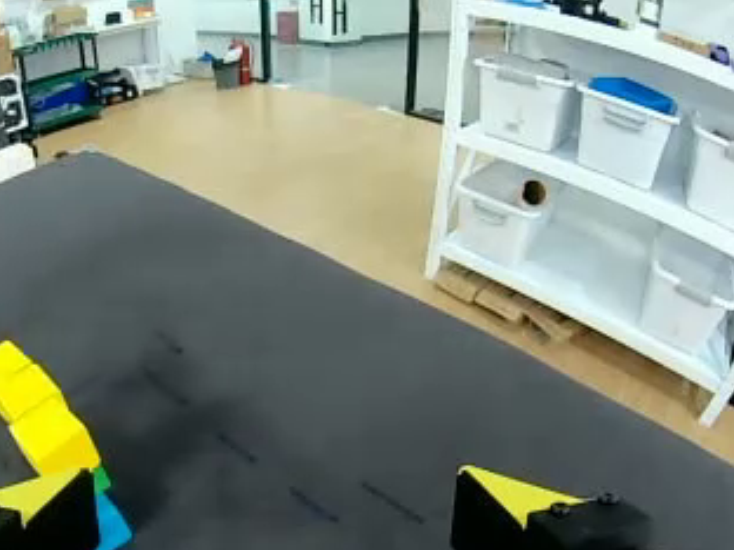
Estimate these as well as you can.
Q: Has pixel (231,24) got more than 900 cm of space between it and the camera?
A: no
Q: Find which of pixel (422,400) and pixel (121,264) lies farther from the camera.
A: pixel (121,264)
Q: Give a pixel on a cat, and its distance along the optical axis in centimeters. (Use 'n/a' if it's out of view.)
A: n/a
Q: At which pixel can you see any yellow cubes, and how far away, in centimeters? (Use 'n/a' if it's out of view.)
A: (36,414), 19 cm
